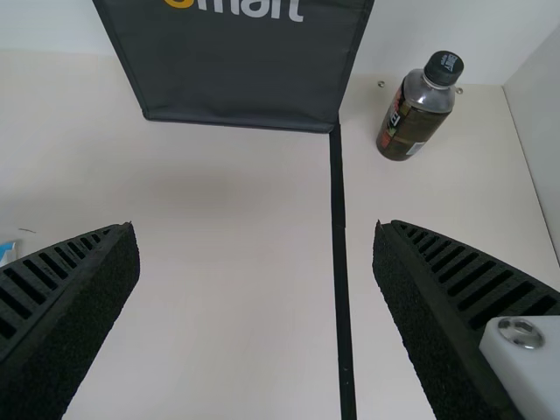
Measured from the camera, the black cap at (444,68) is 15.5 in away.
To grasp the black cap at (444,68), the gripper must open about 1.5 in.
